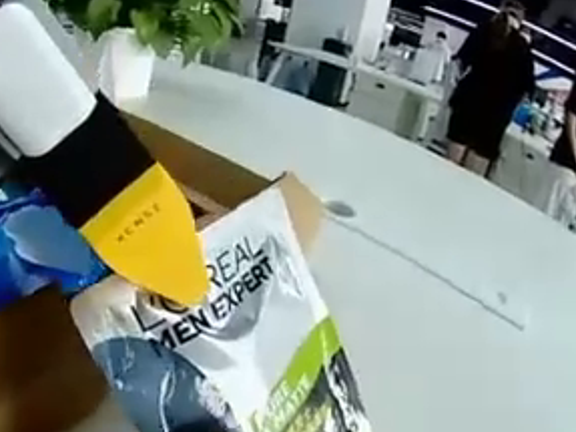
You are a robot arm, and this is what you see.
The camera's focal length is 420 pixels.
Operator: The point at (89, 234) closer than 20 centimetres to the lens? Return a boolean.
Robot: True
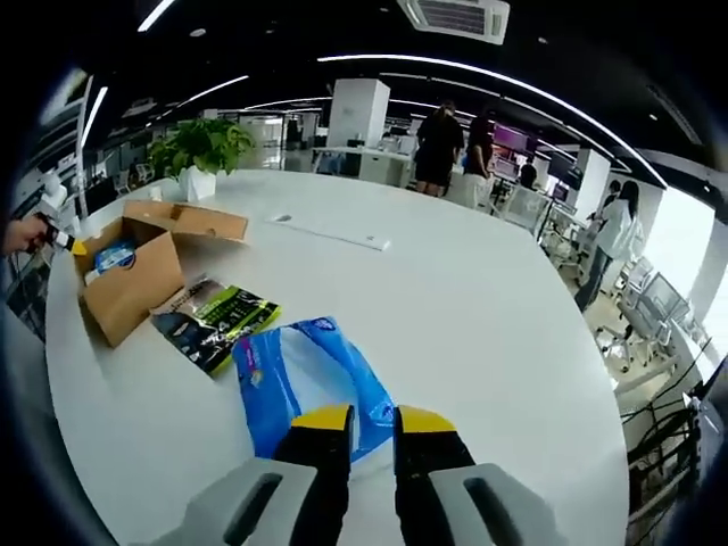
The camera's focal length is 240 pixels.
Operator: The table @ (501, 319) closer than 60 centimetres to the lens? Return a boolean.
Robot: True
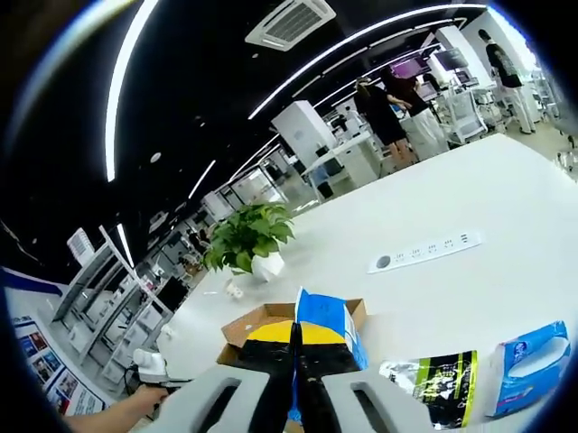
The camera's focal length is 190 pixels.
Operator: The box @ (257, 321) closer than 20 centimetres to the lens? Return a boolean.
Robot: False
